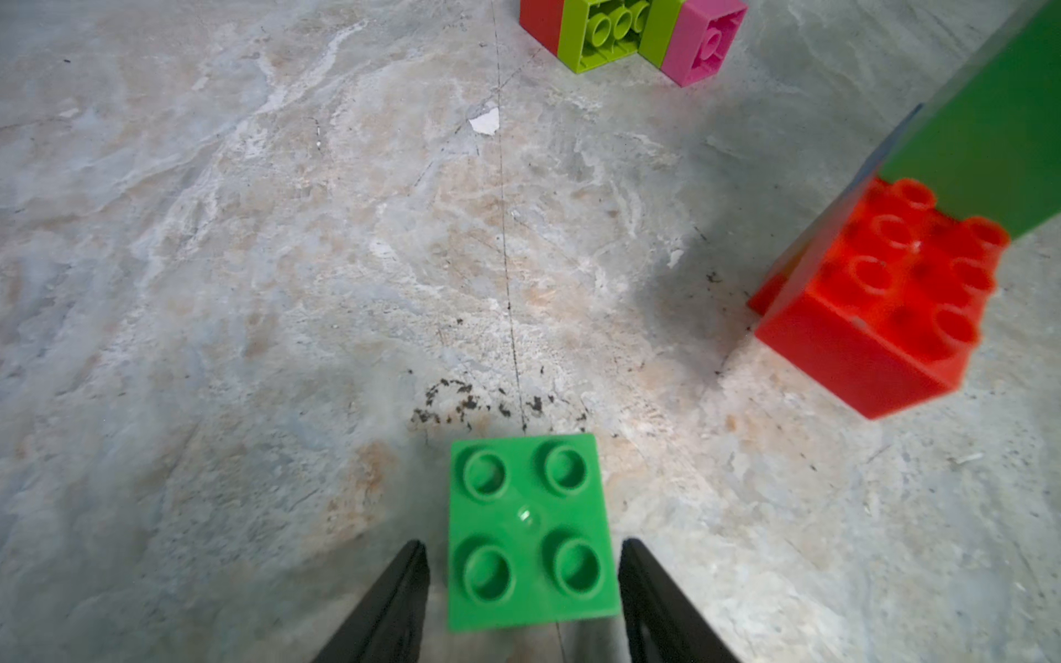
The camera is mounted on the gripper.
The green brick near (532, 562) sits 72 millimetres from the camera.
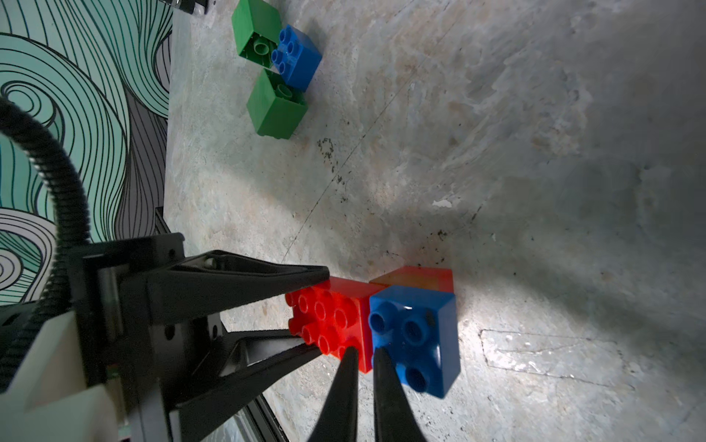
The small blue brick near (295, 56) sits 197 millimetres from the camera.
